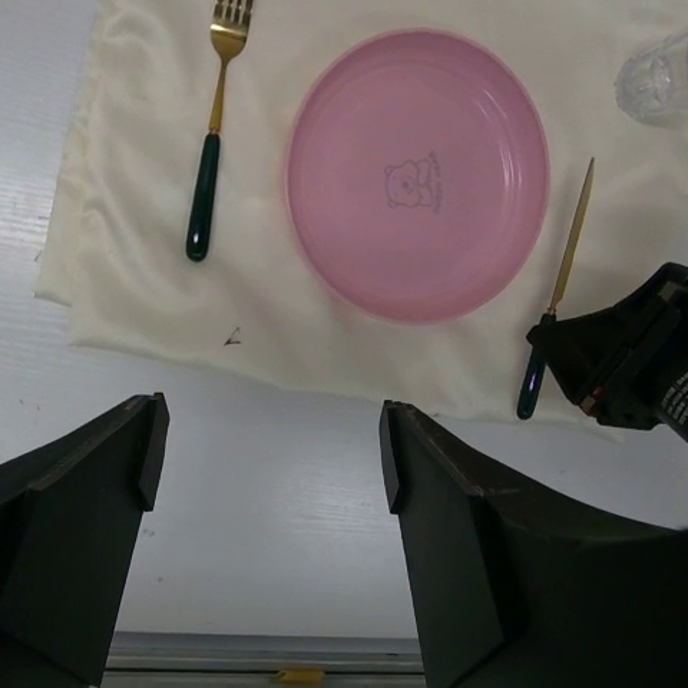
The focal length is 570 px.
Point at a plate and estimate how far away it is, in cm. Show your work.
Position in the image: (417, 164)
Edge pixels: (417, 30), (417, 321)
Span in the image = 321 - 30 = 291 px
True span: about 20.1 cm
Depth = focal length * true span / span in the image = 570 * 20.1 / 291 = 39.4 cm
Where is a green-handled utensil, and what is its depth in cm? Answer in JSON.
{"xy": [532, 380], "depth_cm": 44.0}
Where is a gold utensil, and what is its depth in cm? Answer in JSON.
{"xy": [230, 25], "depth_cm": 36.3}
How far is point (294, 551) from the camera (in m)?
0.447
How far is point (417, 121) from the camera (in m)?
0.402
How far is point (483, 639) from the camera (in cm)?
7.6
